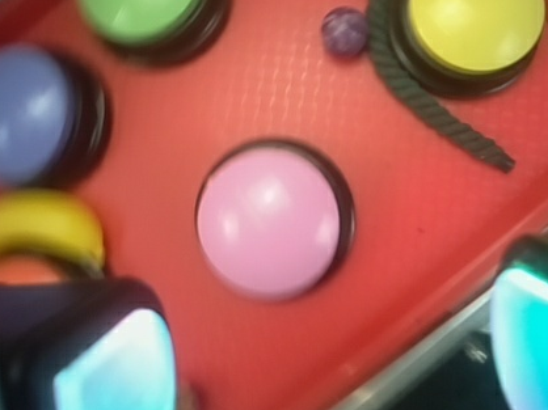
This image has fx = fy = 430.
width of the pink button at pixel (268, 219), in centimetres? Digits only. 7.2
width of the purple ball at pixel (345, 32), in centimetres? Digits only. 2.5
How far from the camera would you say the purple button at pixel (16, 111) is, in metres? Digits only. 0.221
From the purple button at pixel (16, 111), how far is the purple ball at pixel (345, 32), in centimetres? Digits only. 18.2
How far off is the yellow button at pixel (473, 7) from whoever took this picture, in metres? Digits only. 0.214
